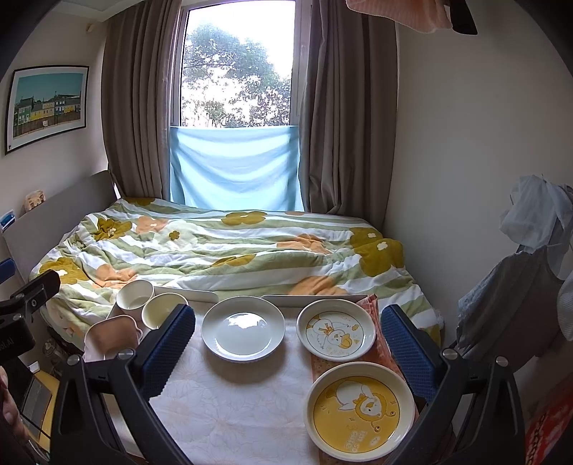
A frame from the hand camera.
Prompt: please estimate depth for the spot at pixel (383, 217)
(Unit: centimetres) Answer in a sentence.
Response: From the lens, the spot at pixel (383, 217) is about 145.0 centimetres away.

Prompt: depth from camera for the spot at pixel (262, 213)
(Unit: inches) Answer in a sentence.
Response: Relative to the camera, the spot at pixel (262, 213) sits at a depth of 54.4 inches.

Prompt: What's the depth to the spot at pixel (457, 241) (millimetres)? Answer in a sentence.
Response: The range from the camera to the spot at pixel (457, 241) is 726 millimetres.

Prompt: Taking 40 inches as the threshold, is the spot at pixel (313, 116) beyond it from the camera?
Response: yes

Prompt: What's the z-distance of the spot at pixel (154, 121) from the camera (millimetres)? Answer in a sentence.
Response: Seen from the camera, the spot at pixel (154, 121) lies at a depth of 1151 millimetres.

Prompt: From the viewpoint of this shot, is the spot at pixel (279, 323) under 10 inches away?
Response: no

